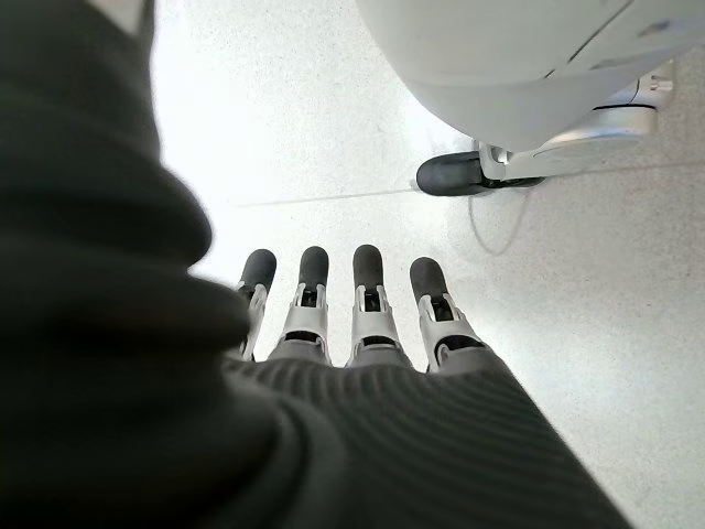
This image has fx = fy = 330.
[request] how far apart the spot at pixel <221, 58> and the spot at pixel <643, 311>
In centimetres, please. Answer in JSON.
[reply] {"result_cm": 75.3}
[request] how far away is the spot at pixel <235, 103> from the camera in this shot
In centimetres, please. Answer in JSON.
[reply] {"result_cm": 59.6}
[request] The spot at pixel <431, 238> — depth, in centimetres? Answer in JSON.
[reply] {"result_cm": 48.8}
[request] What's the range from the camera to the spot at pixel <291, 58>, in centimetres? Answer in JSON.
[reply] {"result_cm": 56.0}
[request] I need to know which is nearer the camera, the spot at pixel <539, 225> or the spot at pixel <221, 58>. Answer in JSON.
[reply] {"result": "spot at pixel <539, 225>"}
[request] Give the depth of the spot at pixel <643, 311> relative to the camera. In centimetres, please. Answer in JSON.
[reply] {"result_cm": 40.8}
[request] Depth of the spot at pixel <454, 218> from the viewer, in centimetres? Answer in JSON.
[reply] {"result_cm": 46.4}
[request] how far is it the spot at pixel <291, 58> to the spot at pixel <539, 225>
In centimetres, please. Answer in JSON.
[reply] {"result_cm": 47.0}
